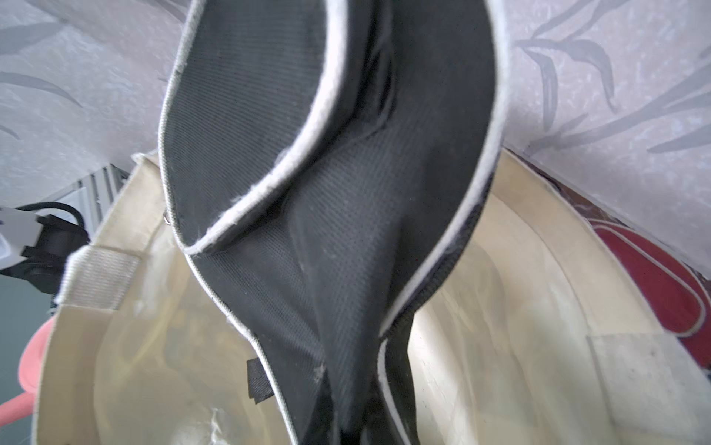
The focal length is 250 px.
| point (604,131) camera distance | 15.5 in. |
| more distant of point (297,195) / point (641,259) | Point (641,259). |
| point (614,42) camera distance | 13.2 in. |
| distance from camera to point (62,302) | 6.4 in. |
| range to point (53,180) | 22.8 in. |
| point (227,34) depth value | 3.3 in. |
